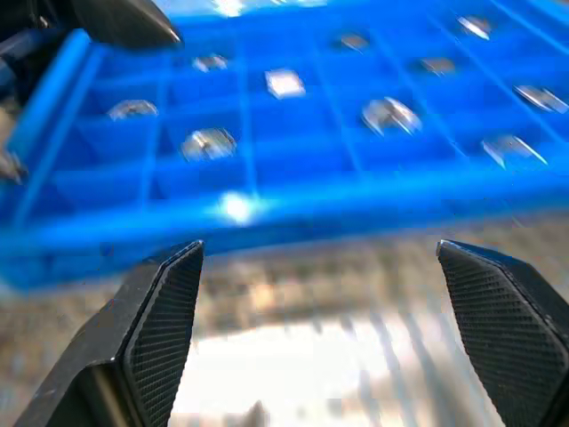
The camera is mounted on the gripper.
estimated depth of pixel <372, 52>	24.2 cm.
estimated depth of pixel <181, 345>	8.2 cm.
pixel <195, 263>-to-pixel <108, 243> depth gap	4.4 cm.
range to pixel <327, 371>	16.1 cm.
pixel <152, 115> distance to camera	22.4 cm.
